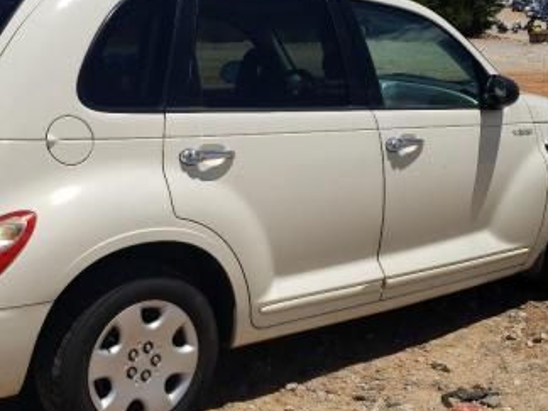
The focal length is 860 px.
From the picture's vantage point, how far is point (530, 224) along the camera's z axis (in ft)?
15.6

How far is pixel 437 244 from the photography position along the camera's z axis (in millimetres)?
4305

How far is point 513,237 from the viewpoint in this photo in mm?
4681

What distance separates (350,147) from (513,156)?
1219 millimetres

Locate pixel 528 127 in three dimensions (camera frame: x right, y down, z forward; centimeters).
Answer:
(135, -41, 472)

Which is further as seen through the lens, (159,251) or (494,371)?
(494,371)

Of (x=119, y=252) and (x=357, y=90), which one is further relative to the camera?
(x=357, y=90)

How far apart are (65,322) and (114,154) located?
0.63m

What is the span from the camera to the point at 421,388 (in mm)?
4096

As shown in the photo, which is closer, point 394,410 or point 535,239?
point 394,410

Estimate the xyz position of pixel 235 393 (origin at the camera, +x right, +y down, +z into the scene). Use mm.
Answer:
(-177, 869, 3946)

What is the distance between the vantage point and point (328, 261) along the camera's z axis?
12.5 feet

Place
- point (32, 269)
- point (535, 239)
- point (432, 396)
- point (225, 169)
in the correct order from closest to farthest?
1. point (32, 269)
2. point (225, 169)
3. point (432, 396)
4. point (535, 239)

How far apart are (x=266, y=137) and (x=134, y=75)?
2.01 ft

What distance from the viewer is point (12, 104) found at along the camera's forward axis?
292 cm

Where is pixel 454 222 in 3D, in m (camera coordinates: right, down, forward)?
(0.89, 0.08, 4.35)

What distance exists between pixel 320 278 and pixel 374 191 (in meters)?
0.47

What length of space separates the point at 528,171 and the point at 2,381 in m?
3.01

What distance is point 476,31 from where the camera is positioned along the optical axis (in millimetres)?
51635

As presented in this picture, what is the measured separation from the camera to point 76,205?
9.65ft

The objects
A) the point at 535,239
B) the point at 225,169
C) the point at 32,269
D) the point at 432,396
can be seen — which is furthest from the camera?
the point at 535,239

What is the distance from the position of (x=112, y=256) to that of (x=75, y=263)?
0.19 metres

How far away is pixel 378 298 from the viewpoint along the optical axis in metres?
4.06
